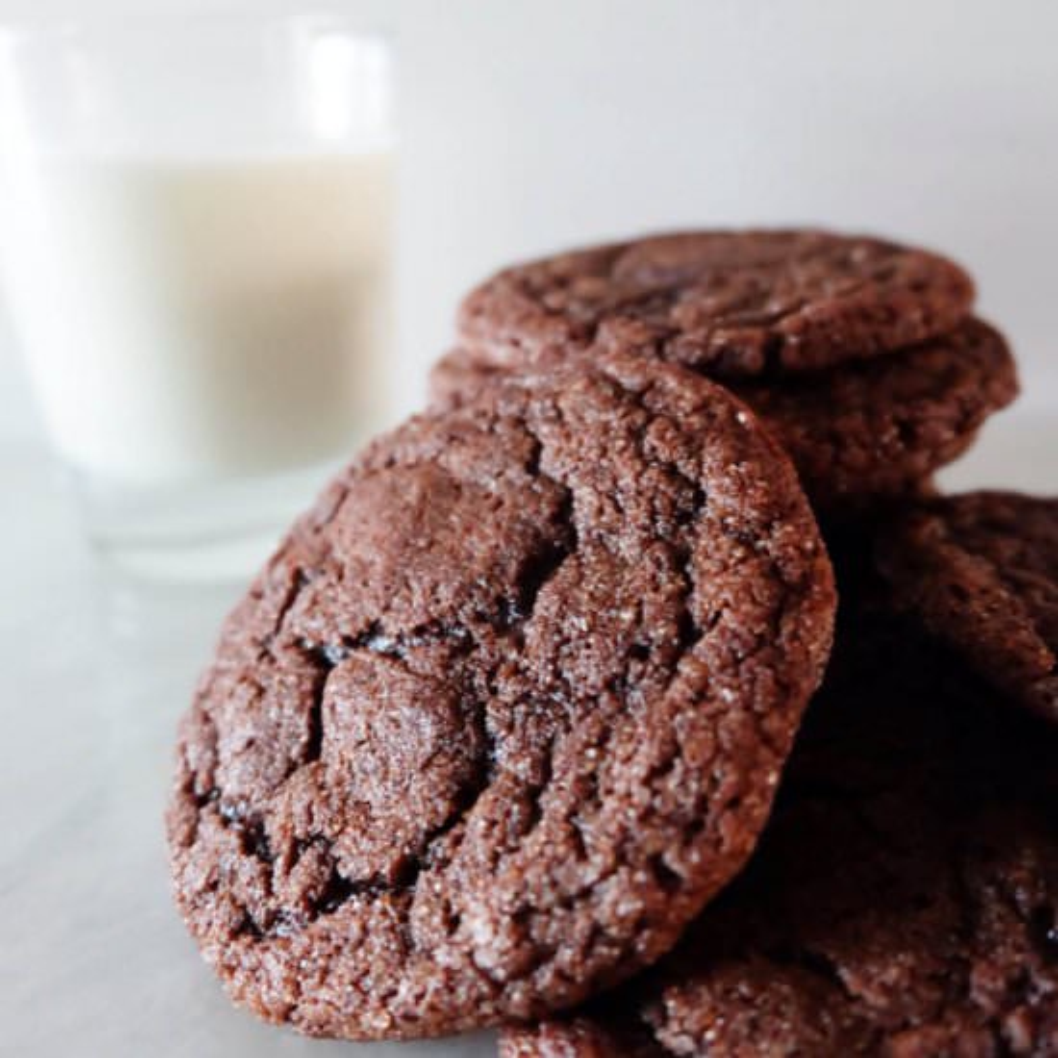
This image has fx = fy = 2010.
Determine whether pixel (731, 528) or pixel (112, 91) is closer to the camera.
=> pixel (731, 528)
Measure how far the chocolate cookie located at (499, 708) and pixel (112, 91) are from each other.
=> roughly 125 millimeters
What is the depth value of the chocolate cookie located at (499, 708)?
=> roughly 200 millimeters
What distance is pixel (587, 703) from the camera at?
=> roughly 196 millimeters
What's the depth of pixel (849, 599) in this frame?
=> roughly 223 millimeters
